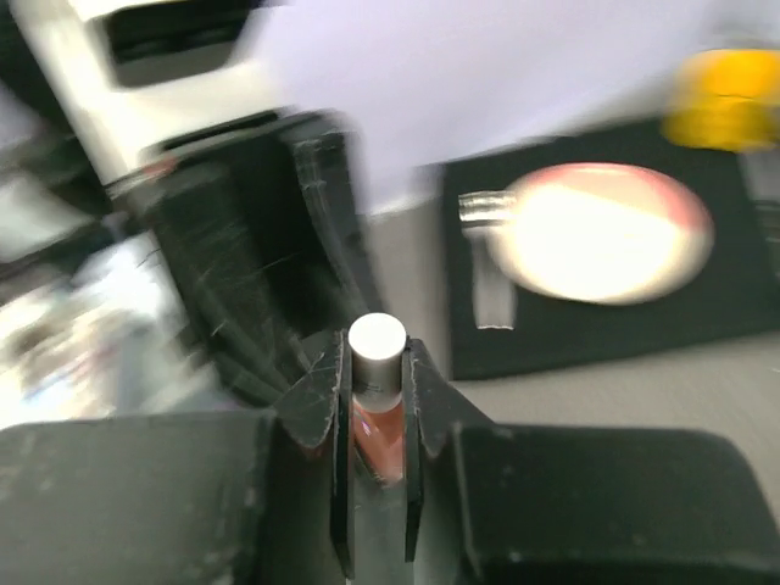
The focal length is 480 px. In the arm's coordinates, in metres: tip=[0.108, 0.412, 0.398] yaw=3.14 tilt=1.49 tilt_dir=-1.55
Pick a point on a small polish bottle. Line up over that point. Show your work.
Small polish bottle: at (378, 334)
Where the gripper would land: (382, 349)
Error right in the image ≈ 0.005 m
Error up in the image ≈ -0.007 m (measured parallel to the ground, though from here the point appears above the landing spot)
Image right, in the arm's axes = (cos(yaw), sin(yaw)) = (cos(3.14), sin(3.14)) = (-1.000, 0.002)
Image up, in the arm's axes = (-sin(yaw), cos(yaw)) = (-0.002, -1.000)
Move = error right × image right + error up × image up = 0.005 × (-1.000, 0.002) + (-0.007) × (-0.002, -1.000) = (-0.005, 0.007) m
Goal = tip + move = (0.108, 0.412) + (-0.005, 0.007) = (0.103, 0.419) m
Distance to move = √((-0.005)² + 0.007²) = 0.009 m
Lined up before moving (within 0.02 m)? 0.009 < 0.02, so yes
